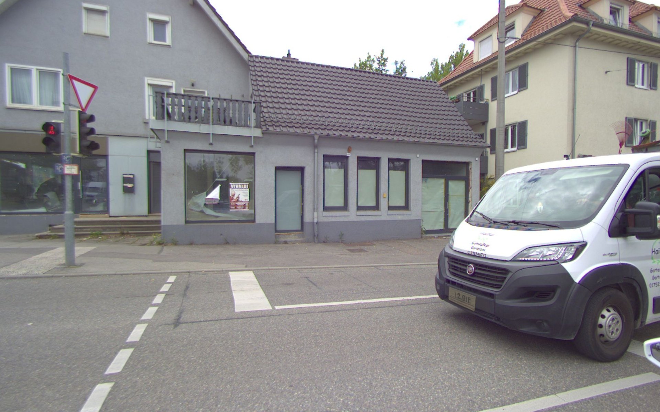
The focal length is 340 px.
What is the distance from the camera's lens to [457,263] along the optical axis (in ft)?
14.0

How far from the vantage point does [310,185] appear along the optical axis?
37.6ft

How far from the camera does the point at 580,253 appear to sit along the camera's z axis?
333 cm

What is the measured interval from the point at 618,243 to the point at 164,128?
10342mm

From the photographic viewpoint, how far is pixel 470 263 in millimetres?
3985

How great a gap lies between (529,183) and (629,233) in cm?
162

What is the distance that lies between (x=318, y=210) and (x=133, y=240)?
18.5ft

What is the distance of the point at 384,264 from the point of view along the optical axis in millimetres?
8291

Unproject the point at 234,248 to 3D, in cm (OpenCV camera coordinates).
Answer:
(-266, 105, 923)

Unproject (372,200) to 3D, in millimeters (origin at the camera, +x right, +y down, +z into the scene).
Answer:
(1487, -281, 12514)

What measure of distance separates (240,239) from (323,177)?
11.4 feet

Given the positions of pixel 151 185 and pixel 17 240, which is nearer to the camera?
pixel 17 240

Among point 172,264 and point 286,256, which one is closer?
point 172,264

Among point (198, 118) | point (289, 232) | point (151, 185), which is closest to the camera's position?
point (198, 118)

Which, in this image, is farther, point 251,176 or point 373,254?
point 251,176

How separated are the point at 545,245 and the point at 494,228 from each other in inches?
21.7

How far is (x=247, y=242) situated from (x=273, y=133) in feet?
11.2

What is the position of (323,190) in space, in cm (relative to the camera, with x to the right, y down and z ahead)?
(-32, -60, 1184)

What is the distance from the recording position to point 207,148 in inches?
411

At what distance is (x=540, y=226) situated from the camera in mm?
3616

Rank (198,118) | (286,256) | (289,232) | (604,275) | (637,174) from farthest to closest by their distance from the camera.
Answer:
(289,232) → (198,118) → (286,256) → (637,174) → (604,275)

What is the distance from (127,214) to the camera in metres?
12.5

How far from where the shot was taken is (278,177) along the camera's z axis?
11402 millimetres
